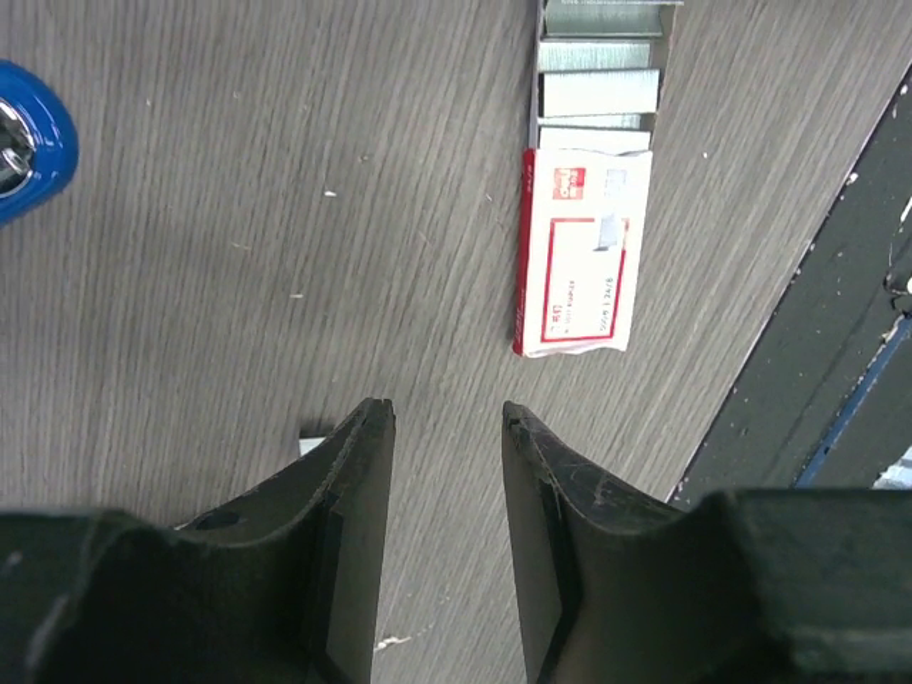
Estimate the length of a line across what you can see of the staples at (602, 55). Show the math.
Real size: about 3.3 cm
Edge pixels: (539, 55), (650, 55)
Apparent size = 650 - 539 = 111 px
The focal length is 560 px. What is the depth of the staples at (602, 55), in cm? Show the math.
Distance from the camera = focal length * real size / apparent size = 560 * 3.3 / 111 = 16.6 cm
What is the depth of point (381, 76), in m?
0.16
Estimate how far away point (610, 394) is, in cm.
21.8
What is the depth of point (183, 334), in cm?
17.9
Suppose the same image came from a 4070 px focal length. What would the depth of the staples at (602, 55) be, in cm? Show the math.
Distance from the camera = focal length * real size / apparent size = 4070 * 3.3 / 111 = 121.0 cm
